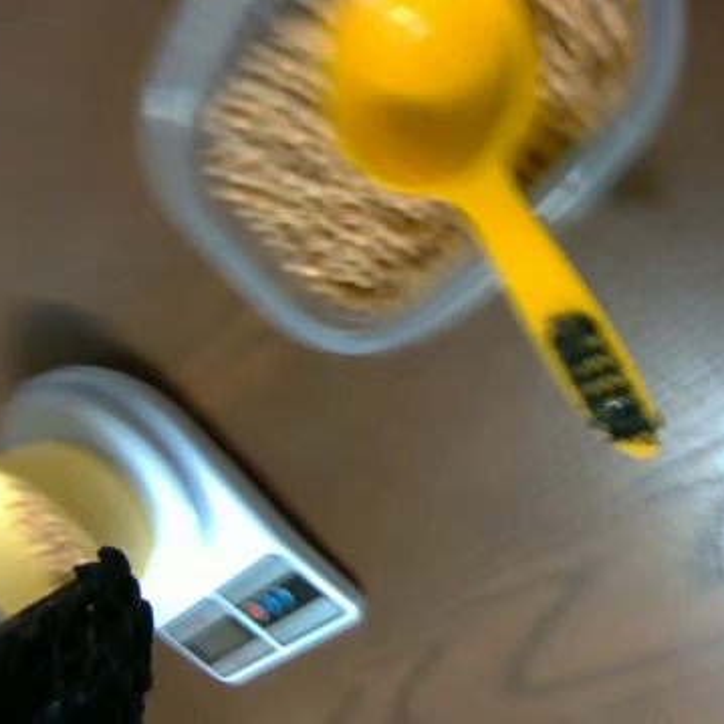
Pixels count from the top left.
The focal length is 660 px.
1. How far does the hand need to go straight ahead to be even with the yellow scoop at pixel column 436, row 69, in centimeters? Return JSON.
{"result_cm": 14.6}
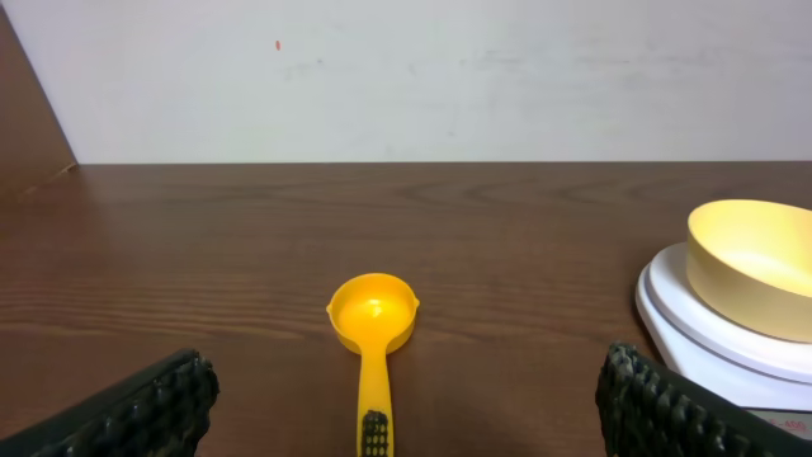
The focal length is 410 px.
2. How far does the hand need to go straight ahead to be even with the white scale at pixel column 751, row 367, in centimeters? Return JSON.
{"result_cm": 11.9}
